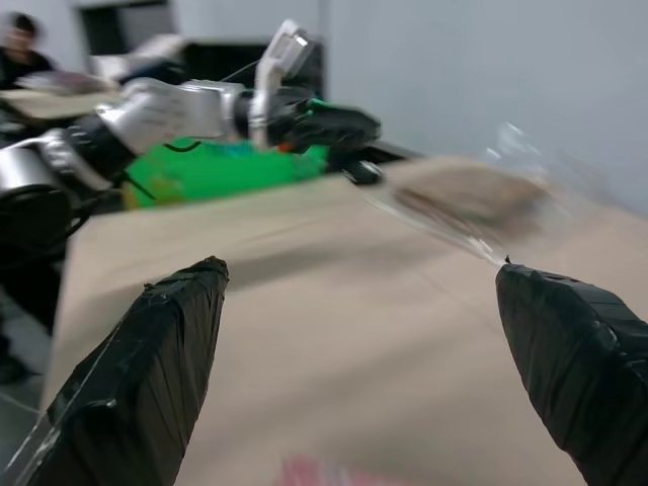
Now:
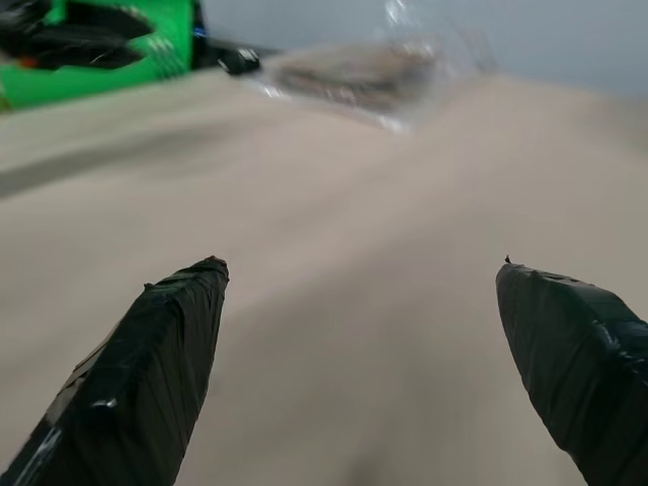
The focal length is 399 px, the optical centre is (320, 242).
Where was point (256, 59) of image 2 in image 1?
[380, 172]
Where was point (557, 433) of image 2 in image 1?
on the gripper
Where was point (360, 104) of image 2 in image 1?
[473, 237]
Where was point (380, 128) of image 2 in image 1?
[490, 264]
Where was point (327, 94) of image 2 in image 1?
[442, 221]
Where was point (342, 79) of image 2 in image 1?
[457, 209]
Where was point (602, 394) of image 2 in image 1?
on the gripper
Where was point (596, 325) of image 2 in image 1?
on the gripper
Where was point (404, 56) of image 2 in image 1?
[517, 189]
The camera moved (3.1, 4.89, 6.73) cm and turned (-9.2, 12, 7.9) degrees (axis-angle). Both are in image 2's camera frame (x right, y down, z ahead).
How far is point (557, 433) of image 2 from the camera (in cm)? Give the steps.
Same point in image 1: it moves with the camera, so can't triangulate
Depth by eye ≈ 7.3 cm
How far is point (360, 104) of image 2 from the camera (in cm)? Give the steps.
Same point in image 1: (473, 237)
Lens distortion: small
Corrected for the turn = (473, 237) rotated by (9.2, -12, -7.9) degrees = (379, 160)
Disparity in y = 160 − 104 = 56 px
Pixels from centre = 160 − 242 = -82 px
Depth = (focal length × move down − pixels from centre × move ahead) / disparity = (399 × 4.89 − (-82) × 6.73) / 56 = (1951.11 − (-551.86)) / 56 = 2502.97 / 56 = 44.7 cm
